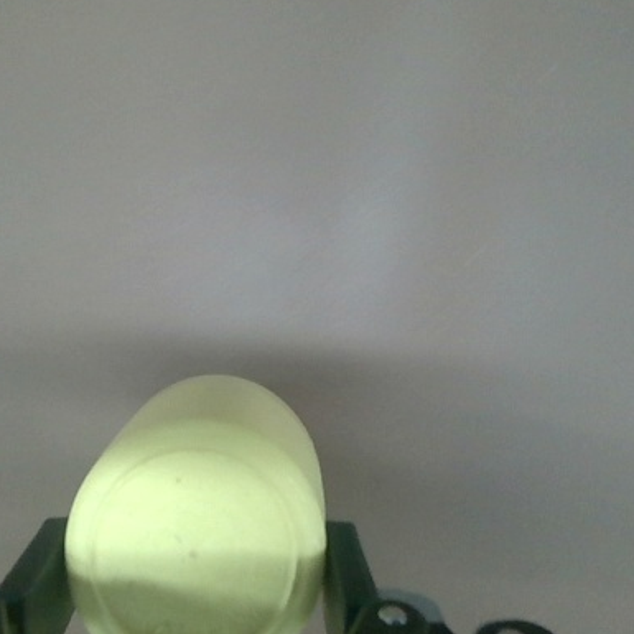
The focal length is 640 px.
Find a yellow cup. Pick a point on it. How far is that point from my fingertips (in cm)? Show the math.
Where the fingertips would meet: pixel (204, 552), depth ~ 16.4 cm
Yellow cup: pixel (196, 527), depth ~ 13.1 cm
Ahead = object depth - fingertip depth = 13.1 - 16.4 = -3.3 cm
Right of the fingertips ~ 0.1 cm
Down from the fingertips ~ -1.7 cm
Total distance = sqrt(ahead**2 + right**2 + down**2) = sqrt((-3.3)**2 + 0.1**2 + (-1.7)**2) = 3.7 cm
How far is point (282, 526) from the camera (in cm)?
13.2
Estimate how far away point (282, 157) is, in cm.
31.0
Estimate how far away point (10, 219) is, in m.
0.32
